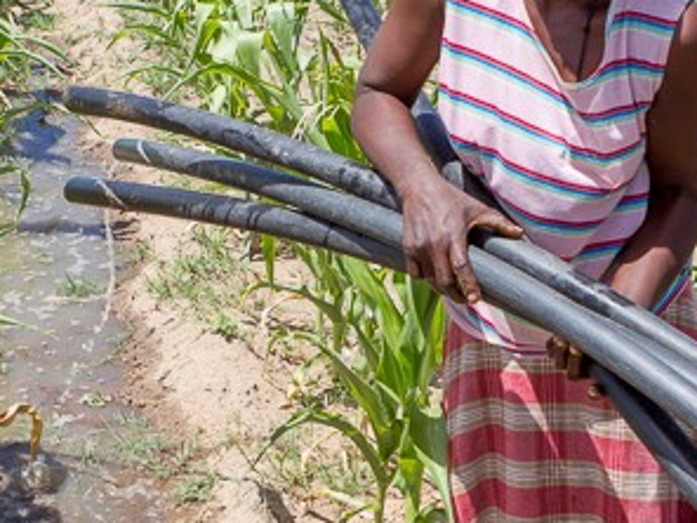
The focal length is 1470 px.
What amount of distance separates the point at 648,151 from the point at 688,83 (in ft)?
0.42

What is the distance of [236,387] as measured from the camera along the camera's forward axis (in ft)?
11.9

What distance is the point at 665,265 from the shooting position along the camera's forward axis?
1862 mm

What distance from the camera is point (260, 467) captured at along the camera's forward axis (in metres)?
3.32

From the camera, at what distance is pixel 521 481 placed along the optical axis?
208 cm

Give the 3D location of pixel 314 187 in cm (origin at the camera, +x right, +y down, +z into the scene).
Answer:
(-5, -10, 191)

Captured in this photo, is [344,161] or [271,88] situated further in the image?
[271,88]

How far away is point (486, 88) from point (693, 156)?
0.27 meters

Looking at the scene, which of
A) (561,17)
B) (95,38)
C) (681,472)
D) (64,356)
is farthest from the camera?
(95,38)

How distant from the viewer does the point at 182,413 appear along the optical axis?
3.62 metres

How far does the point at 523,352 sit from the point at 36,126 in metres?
3.80

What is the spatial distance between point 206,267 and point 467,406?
2.19 meters

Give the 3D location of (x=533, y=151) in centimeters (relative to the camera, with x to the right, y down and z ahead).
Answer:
(23, -14, 188)

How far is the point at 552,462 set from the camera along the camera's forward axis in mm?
2062

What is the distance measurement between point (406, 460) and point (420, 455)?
2.4 inches

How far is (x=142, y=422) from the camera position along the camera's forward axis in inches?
142

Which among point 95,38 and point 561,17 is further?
point 95,38

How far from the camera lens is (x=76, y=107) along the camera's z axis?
213 cm

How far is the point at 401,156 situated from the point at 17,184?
135 inches

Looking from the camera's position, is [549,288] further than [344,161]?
No

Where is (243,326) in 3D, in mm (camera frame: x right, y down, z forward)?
(-279, 172, 3881)

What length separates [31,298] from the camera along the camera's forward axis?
4.23 metres

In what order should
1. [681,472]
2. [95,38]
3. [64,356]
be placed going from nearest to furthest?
[681,472], [64,356], [95,38]
